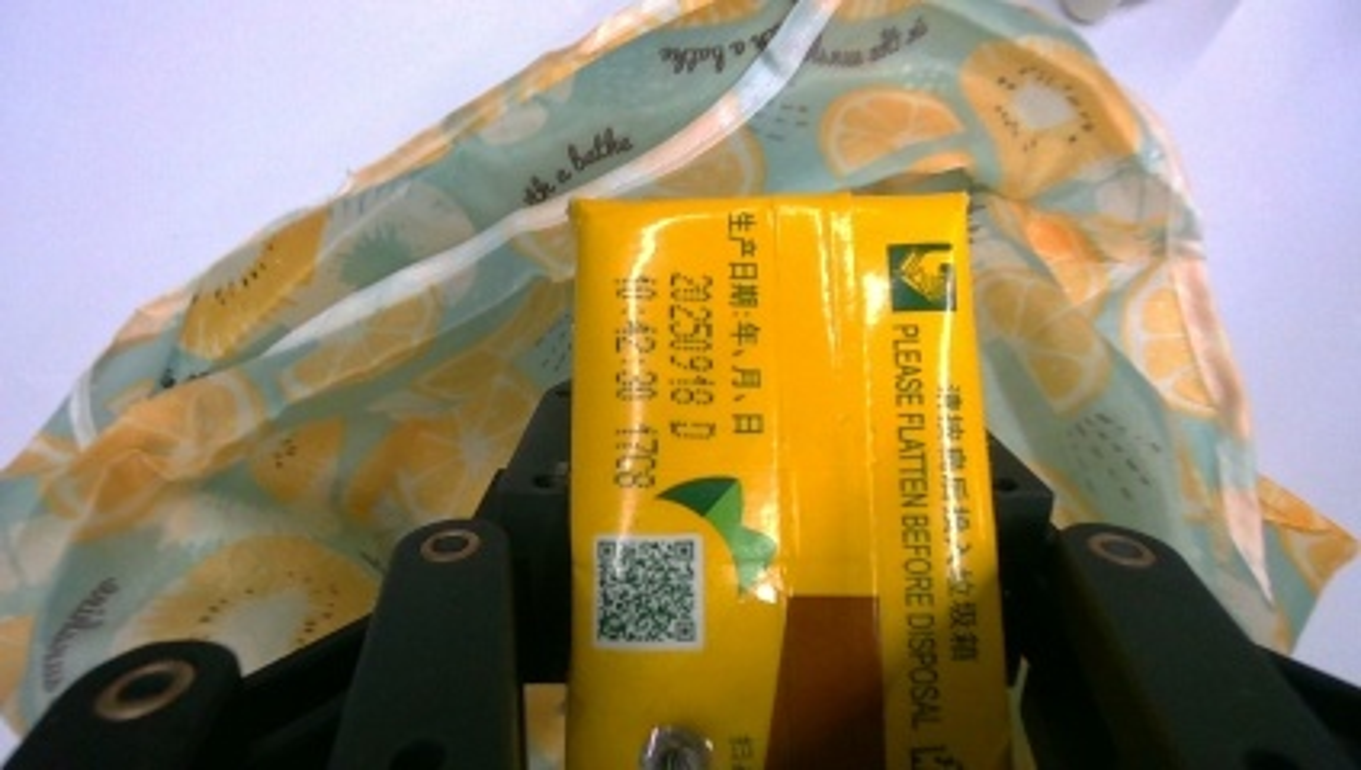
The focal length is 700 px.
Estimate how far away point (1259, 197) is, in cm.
20.9
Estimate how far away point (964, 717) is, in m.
0.07
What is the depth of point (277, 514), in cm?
15.7
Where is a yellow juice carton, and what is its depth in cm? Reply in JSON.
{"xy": [788, 595], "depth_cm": 7.0}
